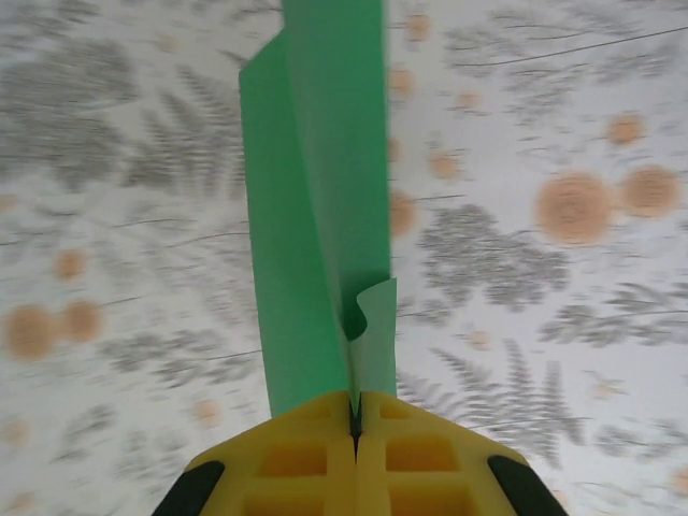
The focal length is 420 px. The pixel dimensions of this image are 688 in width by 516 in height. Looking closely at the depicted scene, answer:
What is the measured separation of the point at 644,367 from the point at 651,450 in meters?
0.046

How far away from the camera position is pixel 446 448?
0.221 ft

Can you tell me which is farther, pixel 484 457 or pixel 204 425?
pixel 204 425

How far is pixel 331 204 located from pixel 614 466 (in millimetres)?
221

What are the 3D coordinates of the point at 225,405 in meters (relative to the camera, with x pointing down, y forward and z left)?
(0.093, 0.264, 0.078)

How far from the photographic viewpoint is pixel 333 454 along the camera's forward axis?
6.5 cm

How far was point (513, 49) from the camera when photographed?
247 mm

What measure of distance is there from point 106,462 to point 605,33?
408 mm

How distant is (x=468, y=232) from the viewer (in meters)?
0.248

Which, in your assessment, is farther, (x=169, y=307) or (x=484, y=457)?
(x=169, y=307)

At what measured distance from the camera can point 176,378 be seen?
0.882ft

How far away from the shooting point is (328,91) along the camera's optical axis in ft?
0.851

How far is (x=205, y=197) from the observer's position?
270 millimetres

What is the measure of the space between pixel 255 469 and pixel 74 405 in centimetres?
28.2

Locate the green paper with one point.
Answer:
(317, 215)

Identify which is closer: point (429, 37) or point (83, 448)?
point (429, 37)

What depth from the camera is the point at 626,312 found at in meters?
0.235

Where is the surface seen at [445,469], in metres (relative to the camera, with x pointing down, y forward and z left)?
(0.035, 0.068, -0.016)
